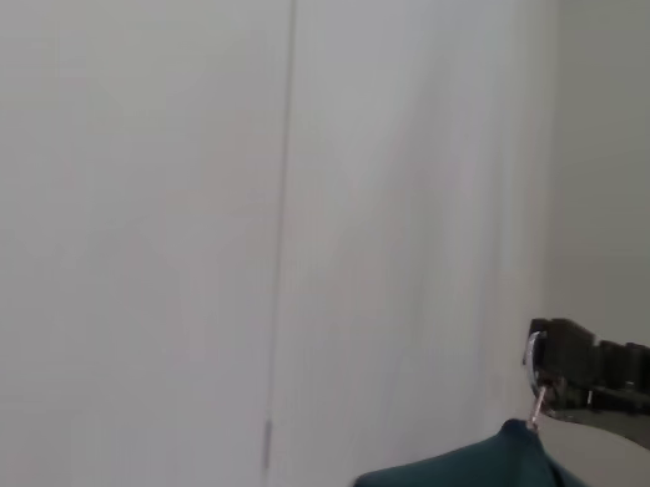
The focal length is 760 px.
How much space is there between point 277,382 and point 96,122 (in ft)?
0.978

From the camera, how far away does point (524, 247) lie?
4.722ft

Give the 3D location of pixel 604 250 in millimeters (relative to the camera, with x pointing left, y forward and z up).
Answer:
(-565, 1555, -15)

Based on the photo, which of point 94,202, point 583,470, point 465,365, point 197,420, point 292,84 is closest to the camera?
point 94,202

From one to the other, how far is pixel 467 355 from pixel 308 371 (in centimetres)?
48.1

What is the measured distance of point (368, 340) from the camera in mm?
835

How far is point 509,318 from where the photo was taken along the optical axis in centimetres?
135.5

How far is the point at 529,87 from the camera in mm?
1436

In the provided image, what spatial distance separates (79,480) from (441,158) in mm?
682

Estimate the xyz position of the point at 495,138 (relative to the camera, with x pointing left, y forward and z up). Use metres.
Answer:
(-0.278, 1.244, 0.171)

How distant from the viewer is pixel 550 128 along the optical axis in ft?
5.319

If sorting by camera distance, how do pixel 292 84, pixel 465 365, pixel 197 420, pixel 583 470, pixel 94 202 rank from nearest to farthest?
pixel 94 202
pixel 197 420
pixel 292 84
pixel 465 365
pixel 583 470

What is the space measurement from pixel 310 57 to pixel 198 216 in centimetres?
22.1

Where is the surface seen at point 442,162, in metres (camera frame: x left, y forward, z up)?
(-0.157, 1.022, 0.109)

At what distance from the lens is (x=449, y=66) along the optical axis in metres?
1.038

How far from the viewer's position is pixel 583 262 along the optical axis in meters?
1.574

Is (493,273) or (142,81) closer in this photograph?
(142,81)

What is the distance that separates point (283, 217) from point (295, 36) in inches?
6.41

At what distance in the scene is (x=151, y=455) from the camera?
530 millimetres

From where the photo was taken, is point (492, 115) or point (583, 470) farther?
point (583, 470)

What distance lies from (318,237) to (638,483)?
1.065 m

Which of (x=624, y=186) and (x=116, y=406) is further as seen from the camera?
(x=624, y=186)

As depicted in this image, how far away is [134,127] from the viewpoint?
0.507 meters
